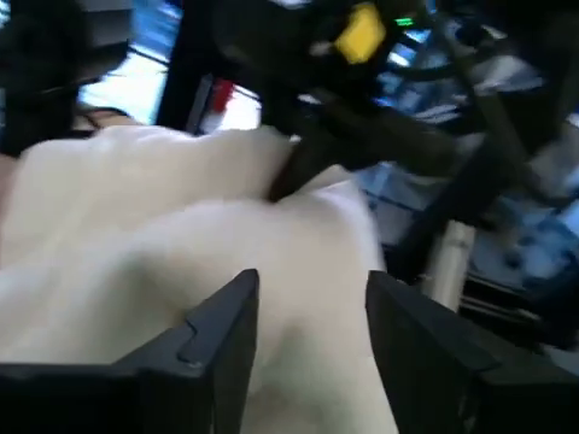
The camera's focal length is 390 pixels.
Tell me how far into the scene the surface at (404, 338) sits, measured from the camera. Report lengths in mm. A rough figure will do. Don't use digits. -> seventy-nine millimetres
hey which is further back, the surface at (543, 282) or the surface at (46, 369) -> the surface at (543, 282)
Say which is more distant from the camera: the surface at (555, 341) or the surface at (126, 29). -> the surface at (555, 341)
Where along the depth axis is the surface at (442, 293), counting from the camera? Report lengths in mm. A rough figure will do. Don't use digits. -> three hundred forty-six millimetres
